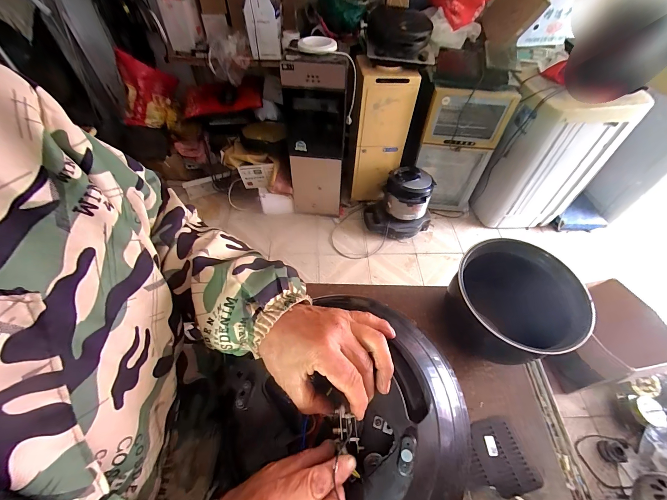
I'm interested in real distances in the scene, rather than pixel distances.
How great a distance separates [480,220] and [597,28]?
45.25 inches

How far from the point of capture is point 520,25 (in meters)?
1.452

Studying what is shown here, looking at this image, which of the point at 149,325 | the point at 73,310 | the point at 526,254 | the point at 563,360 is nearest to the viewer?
the point at 73,310

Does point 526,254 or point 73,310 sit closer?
point 73,310

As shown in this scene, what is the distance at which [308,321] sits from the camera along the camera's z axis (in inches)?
11.23

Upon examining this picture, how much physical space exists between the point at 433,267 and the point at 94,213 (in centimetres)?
168.4

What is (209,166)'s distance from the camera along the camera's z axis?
197.6 cm

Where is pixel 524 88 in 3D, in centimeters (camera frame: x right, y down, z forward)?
(95.1, -80.3, 145.7)

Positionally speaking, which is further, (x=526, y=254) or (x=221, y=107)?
(x=221, y=107)

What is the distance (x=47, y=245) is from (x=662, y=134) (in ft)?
8.392

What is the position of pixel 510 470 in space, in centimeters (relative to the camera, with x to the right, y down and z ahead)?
(31.7, 39.5, 52.6)

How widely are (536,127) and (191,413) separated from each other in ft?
5.860

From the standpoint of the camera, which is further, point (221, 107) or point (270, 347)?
point (221, 107)

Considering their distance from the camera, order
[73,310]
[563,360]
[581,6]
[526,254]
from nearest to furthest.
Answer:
[73,310] < [526,254] < [563,360] < [581,6]

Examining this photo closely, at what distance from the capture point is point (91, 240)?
0.750 feet

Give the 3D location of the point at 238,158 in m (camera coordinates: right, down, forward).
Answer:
(-0.543, -0.526, 1.680)

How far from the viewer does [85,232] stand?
8.89 inches

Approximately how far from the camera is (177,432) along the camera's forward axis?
14.38 inches

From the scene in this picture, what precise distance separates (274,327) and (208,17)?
1.873 m

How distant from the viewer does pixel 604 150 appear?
4.994ft

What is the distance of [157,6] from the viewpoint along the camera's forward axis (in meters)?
1.550

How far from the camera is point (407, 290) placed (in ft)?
2.434

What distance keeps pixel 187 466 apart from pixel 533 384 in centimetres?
65.7
